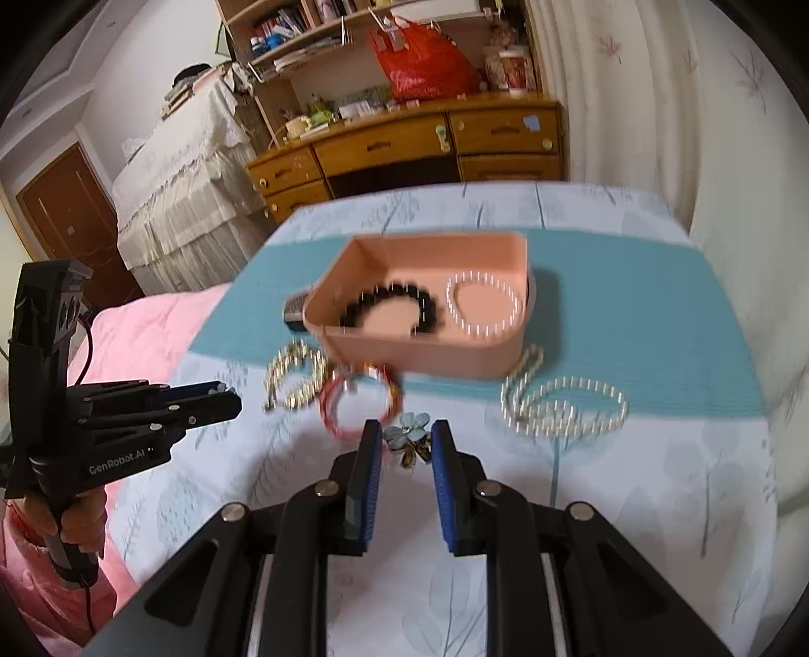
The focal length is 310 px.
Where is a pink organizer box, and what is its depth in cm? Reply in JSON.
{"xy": [431, 259], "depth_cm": 29.8}
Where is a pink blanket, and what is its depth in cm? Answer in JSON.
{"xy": [141, 338], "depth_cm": 71.1}
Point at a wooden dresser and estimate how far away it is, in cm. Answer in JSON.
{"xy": [487, 135], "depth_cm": 75.3}
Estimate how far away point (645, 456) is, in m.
0.148
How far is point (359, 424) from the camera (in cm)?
22.3
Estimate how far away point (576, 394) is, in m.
0.191
